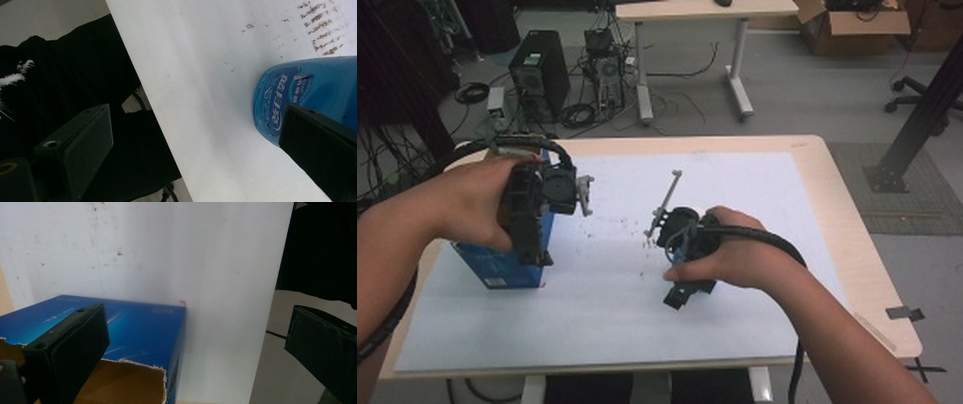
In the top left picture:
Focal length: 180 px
- please estimate depth for the blue plastic bottle at (312, 94)
Round it.
- Seen from the camera, the blue plastic bottle at (312, 94) lies at a depth of 13 centimeters.
- please estimate depth for the point at (210, 131)
Round it.
- Seen from the camera, the point at (210, 131) lies at a depth of 25 centimeters.
- please estimate depth for the point at (73, 16)
Round it.
- Seen from the camera, the point at (73, 16) lies at a depth of 99 centimeters.
- please estimate depth for the point at (334, 40)
Round it.
- Seen from the camera, the point at (334, 40) lies at a depth of 22 centimeters.
- please estimate depth for the point at (88, 81)
Round it.
- Seen from the camera, the point at (88, 81) lies at a depth of 39 centimeters.
- please estimate depth for the point at (205, 190)
Round it.
- Seen from the camera, the point at (205, 190) lies at a depth of 26 centimeters.
- Checking: how far is the point at (202, 112) from my camera right now? Round it.
- The photo places the point at (202, 112) at a depth of 25 centimeters.
